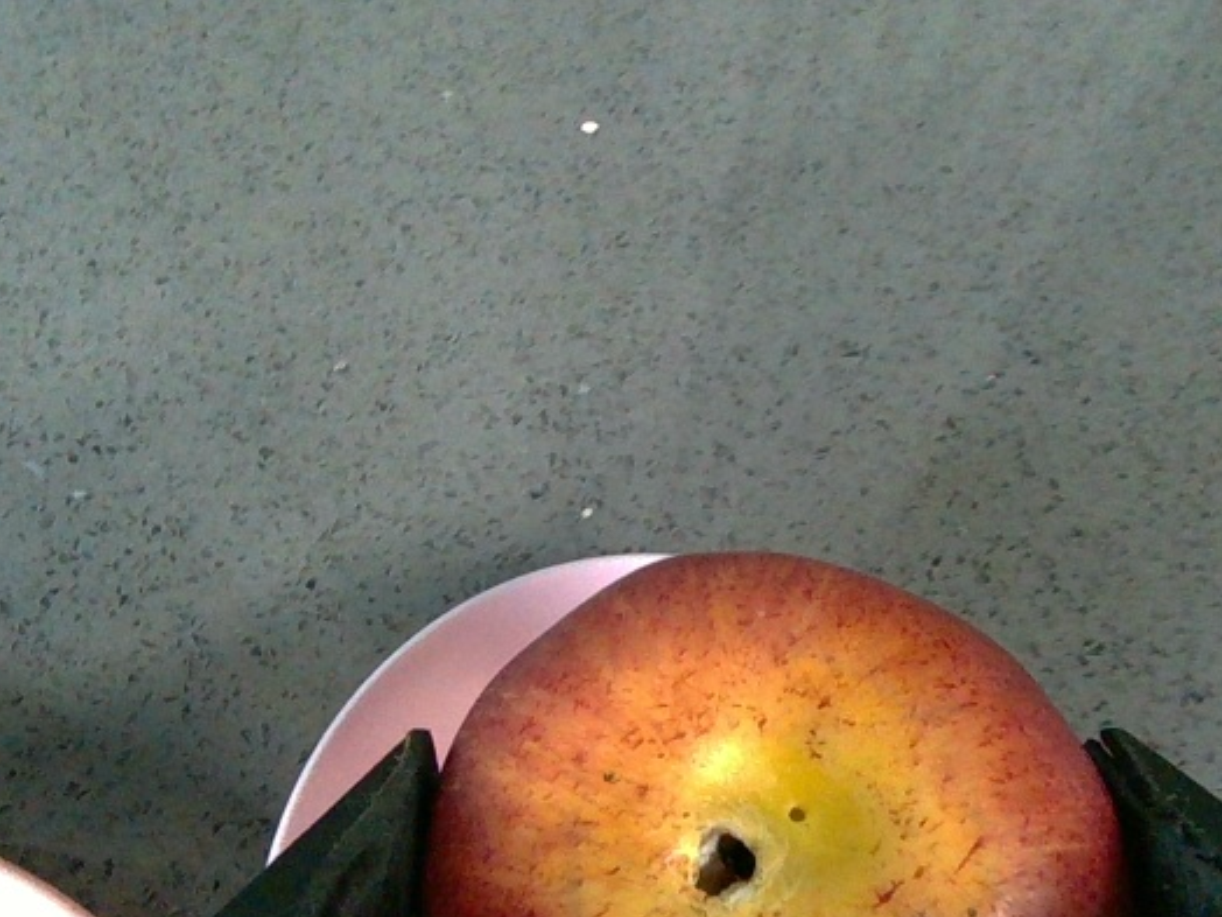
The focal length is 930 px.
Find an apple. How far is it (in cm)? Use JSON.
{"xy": [777, 855], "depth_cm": 7.9}
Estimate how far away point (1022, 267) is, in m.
0.27
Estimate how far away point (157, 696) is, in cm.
18.5
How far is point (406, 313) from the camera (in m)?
0.24
